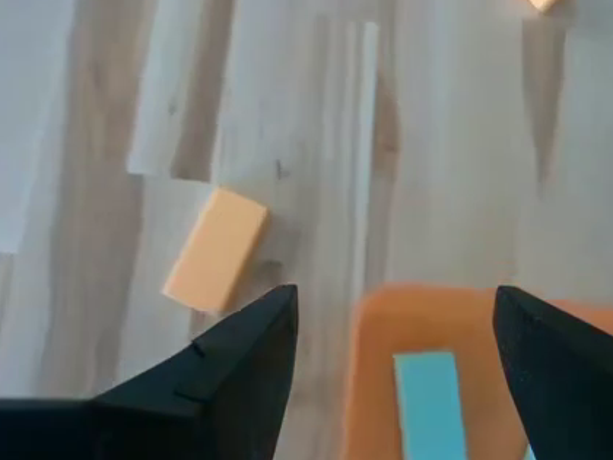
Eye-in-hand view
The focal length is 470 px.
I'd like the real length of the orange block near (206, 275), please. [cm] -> 6.1
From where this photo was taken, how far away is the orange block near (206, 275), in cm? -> 23.6
